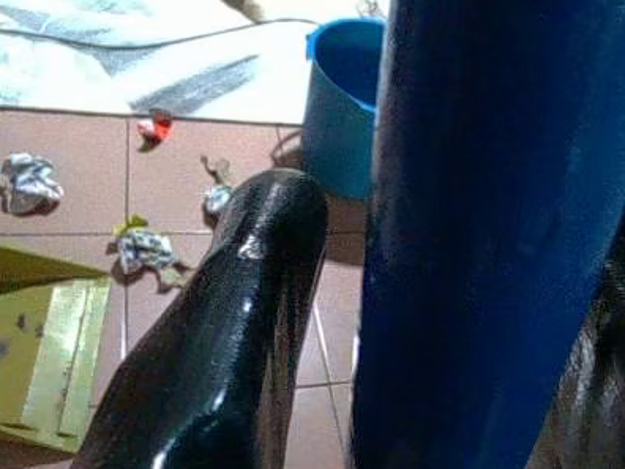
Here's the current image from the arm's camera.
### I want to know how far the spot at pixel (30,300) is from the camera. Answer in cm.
97.0 centimeters

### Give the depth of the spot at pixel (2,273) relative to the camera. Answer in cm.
96.1 centimeters

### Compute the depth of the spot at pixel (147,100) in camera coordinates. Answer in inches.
50.7 inches

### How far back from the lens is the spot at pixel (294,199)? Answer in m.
0.095 meters

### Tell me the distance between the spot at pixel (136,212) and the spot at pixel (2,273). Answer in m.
0.235 meters

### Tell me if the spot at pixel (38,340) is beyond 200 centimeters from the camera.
No

